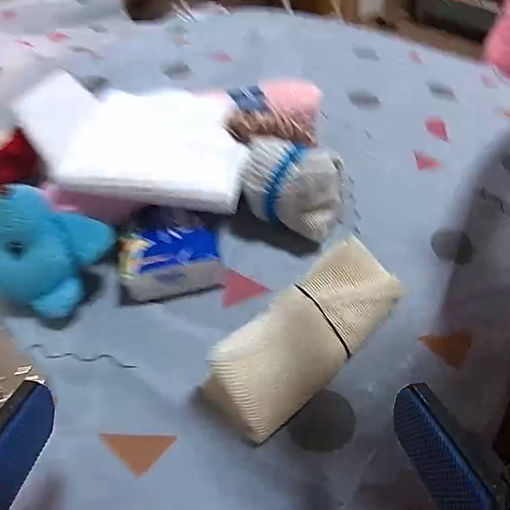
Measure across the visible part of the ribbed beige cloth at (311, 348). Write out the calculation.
True span ≈ 4.6 cm
Opposite edges: (269, 303), (335, 375)
Apparent span = √((335 - 269)² + (375 - 303)²) = 98 px
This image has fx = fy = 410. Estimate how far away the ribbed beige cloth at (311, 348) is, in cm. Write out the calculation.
Depth = focal length × true span / apparent span = 410 × 4.6 / 98 = 19.2 cm
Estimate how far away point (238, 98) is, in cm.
30.7
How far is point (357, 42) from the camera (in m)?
0.479
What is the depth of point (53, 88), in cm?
29.4
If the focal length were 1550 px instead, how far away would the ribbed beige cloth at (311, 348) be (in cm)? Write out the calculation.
Depth = focal length × true span / apparent span = 1550 × 4.6 / 98 = 72.8 cm
